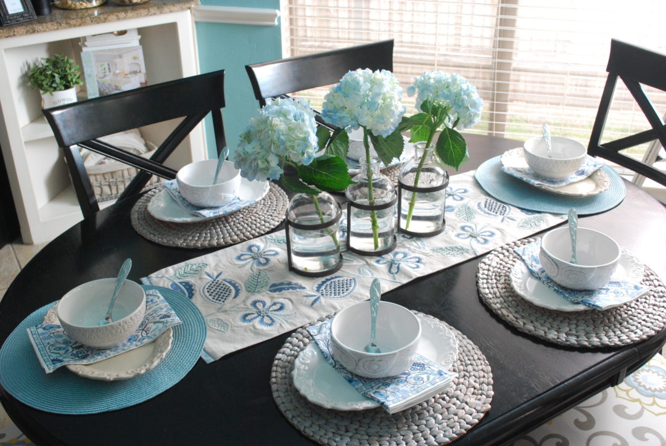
Between the place setting at 208,207 and the folded napkin at 82,354, the one that would be longer end to end is the place setting.
From the lens, the place setting at 208,207 is about 2.27 m away.
Taking its longest dimension, the white dinner plate at 343,392 measures about 0.30 m.
